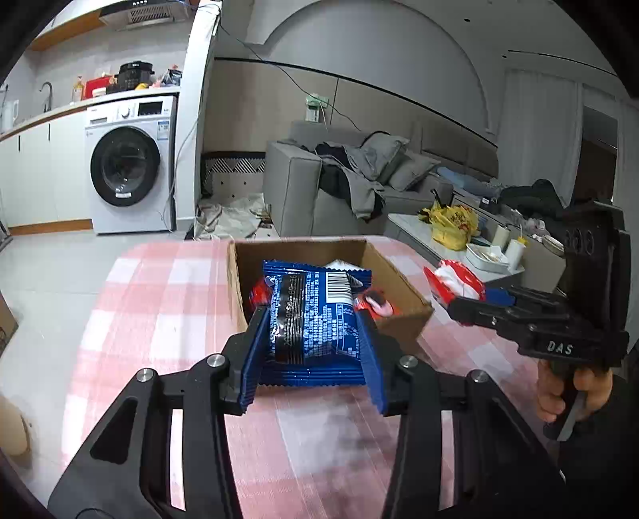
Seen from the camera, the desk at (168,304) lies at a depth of 16.9 in.
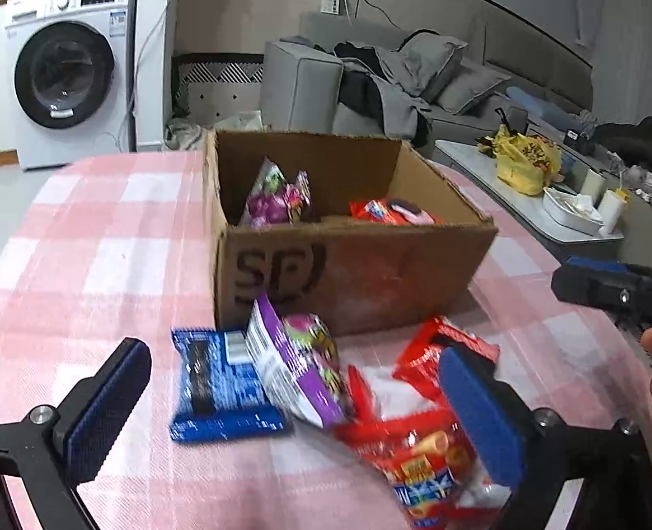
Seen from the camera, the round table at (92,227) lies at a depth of 15.9 in.
